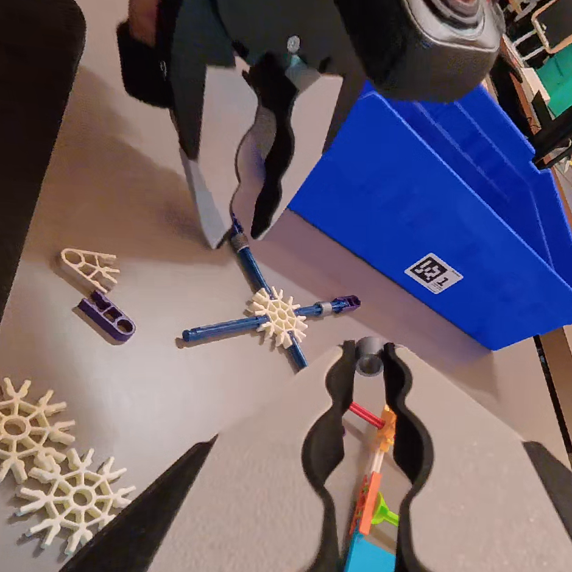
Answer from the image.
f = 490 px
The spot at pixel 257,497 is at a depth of 7.8 centimetres.
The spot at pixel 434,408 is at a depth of 9.7 centimetres.
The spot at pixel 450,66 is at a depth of 15.5 centimetres.
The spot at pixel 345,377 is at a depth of 11.8 centimetres.
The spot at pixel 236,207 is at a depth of 32.6 centimetres.
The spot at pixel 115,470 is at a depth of 19.9 centimetres.
